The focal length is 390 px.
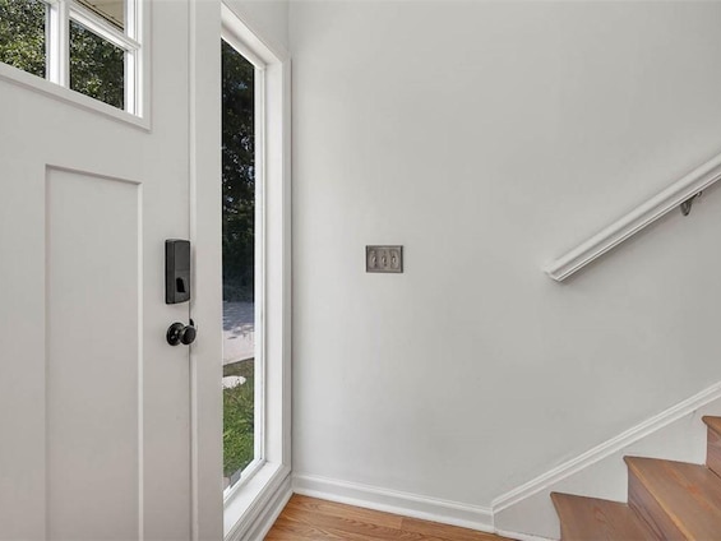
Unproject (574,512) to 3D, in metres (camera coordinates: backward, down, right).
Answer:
(-1.34, 0.83, 0.74)

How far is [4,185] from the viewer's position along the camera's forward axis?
0.64 m

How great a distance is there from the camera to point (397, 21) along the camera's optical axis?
1539 mm

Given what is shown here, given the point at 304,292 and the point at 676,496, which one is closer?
the point at 676,496

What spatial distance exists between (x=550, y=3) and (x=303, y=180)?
44.3 inches

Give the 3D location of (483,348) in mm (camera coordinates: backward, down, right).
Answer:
(-1499, 303, 471)

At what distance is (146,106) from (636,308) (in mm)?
1617

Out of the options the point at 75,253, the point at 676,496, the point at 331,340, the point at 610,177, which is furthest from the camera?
the point at 331,340

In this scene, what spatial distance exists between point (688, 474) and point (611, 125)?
118 centimetres

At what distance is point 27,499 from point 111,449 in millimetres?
171

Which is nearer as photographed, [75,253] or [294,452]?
[75,253]

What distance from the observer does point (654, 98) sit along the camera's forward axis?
1.32 m

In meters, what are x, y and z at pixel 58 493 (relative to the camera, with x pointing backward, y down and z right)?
(-0.74, 0.42, -0.58)

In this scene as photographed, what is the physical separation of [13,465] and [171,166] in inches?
27.6

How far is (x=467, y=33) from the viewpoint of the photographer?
1.47 meters

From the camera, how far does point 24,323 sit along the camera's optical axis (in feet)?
2.22

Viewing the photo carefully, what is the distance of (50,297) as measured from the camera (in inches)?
28.6

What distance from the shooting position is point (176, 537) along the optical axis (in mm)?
1027

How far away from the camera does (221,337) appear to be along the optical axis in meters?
1.21

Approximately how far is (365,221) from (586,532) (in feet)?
4.30

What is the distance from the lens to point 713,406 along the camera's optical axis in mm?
1301

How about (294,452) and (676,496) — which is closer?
(676,496)

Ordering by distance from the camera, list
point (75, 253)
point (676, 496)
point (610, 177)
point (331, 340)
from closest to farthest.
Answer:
point (75, 253), point (676, 496), point (610, 177), point (331, 340)
